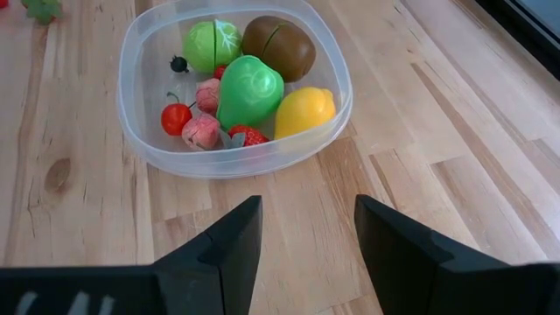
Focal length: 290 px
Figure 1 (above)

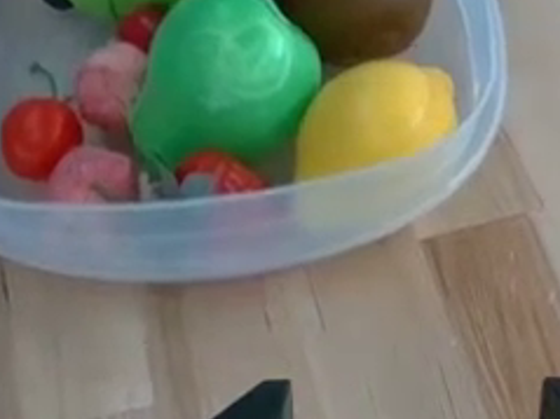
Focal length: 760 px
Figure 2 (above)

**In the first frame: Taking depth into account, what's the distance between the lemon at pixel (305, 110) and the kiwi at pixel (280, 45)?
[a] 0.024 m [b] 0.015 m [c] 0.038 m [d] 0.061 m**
[d] 0.061 m

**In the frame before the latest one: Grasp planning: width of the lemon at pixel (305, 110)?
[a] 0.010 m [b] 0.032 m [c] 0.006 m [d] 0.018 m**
[b] 0.032 m

